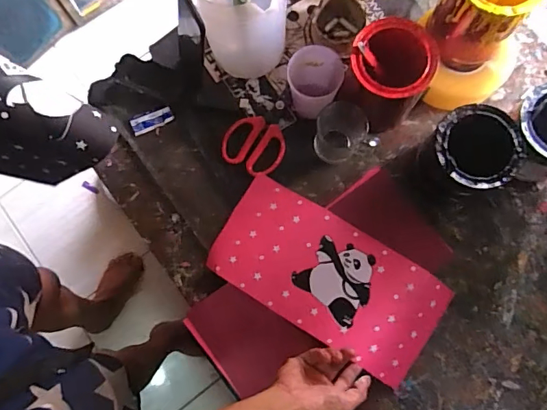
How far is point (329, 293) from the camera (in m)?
0.652
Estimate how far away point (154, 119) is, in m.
0.730
